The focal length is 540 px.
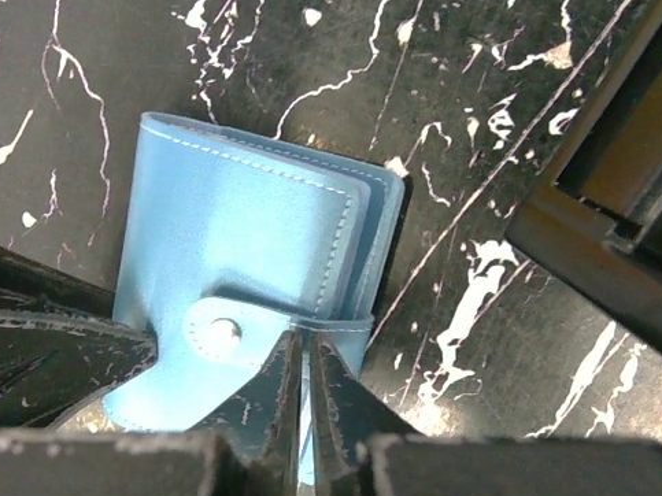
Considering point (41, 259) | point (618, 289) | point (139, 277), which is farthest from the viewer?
point (41, 259)

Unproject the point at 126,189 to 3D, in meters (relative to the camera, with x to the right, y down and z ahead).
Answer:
(-0.069, -0.020, 0.181)

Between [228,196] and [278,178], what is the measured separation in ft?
0.052

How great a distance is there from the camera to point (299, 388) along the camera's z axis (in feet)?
0.357

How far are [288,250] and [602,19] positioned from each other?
9.6 centimetres

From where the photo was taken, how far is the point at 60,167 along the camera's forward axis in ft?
0.613

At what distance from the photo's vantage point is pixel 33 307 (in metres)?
0.130

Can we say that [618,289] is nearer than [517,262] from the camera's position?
Yes

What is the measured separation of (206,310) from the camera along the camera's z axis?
0.505 feet

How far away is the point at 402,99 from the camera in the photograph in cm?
15.1

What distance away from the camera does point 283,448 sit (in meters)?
0.073

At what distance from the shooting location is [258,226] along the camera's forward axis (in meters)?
0.148

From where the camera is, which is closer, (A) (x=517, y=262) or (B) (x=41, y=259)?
(A) (x=517, y=262)

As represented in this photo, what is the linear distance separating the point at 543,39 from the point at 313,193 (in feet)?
0.228

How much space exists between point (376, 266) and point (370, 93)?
0.158 ft

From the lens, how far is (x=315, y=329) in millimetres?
148

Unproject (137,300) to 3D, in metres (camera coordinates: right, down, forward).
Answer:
(-0.061, 0.017, 0.168)

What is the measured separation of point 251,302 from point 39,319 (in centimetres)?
5.5

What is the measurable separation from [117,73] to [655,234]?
163 mm

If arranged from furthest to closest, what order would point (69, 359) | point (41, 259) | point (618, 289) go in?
point (41, 259) > point (69, 359) > point (618, 289)

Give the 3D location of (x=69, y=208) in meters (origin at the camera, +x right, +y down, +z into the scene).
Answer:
(-0.093, -0.014, 0.189)

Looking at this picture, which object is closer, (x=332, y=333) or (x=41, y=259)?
(x=332, y=333)

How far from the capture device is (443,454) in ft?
0.110
